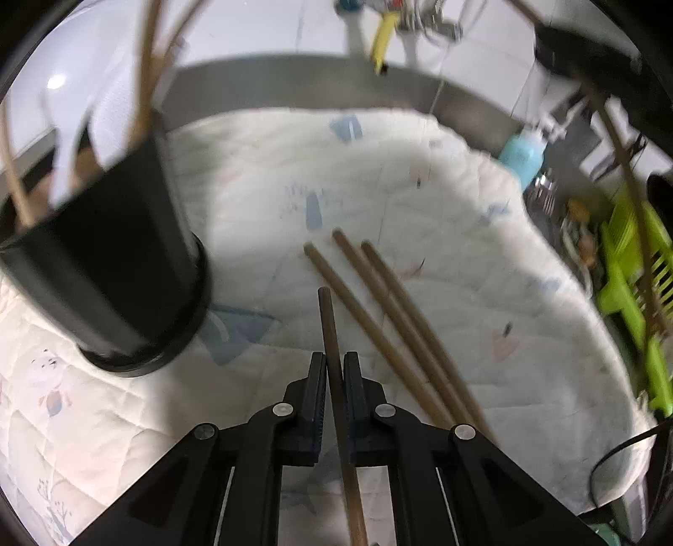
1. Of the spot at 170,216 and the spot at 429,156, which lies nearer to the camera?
The spot at 170,216.
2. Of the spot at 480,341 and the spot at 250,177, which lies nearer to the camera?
The spot at 480,341.
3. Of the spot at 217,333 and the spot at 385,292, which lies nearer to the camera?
The spot at 217,333.
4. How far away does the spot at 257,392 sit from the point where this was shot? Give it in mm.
Around 125 millimeters.
